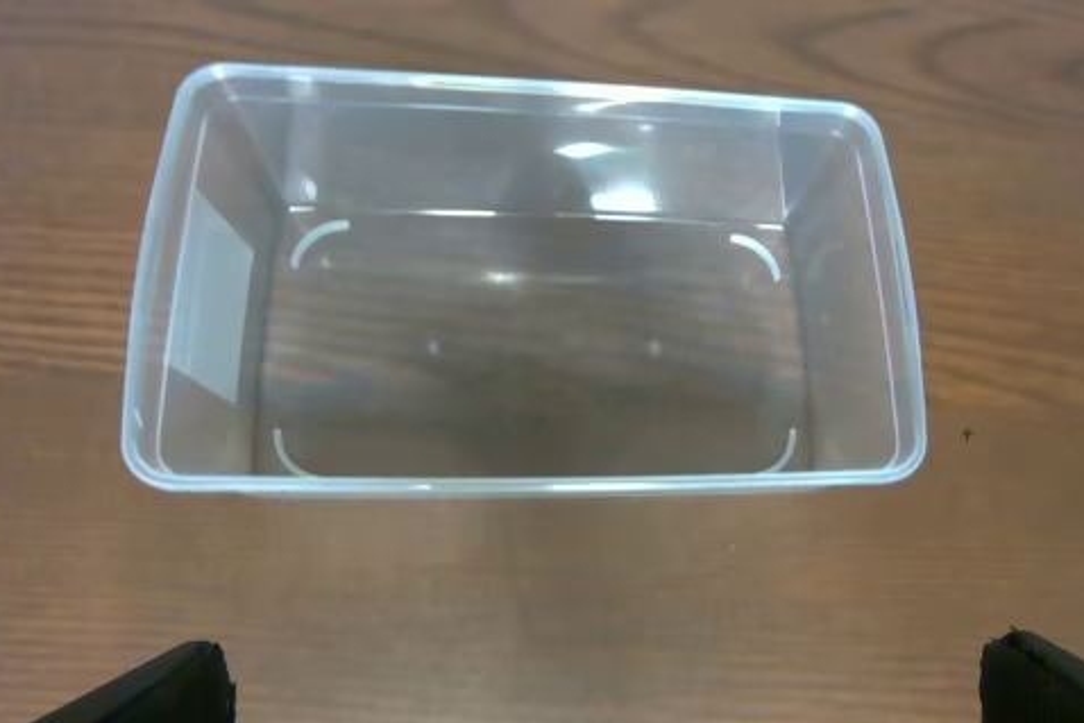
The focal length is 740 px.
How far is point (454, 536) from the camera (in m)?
0.371
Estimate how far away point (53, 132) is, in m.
0.401
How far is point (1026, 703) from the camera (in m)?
0.085
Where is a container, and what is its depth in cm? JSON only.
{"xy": [513, 286], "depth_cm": 41.2}
